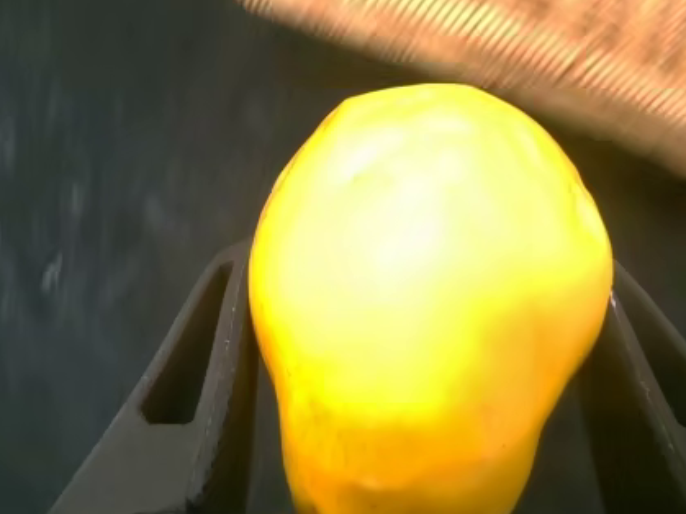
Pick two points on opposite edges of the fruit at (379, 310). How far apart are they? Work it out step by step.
Real size ≈ 5.7 cm
Opposite edges: (252, 248), (556, 397)
Size in the image = √((556 - 252)² + (397 - 248)²) = 339 px
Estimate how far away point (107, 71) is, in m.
0.22
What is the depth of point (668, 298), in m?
0.24
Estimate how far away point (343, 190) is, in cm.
8.3
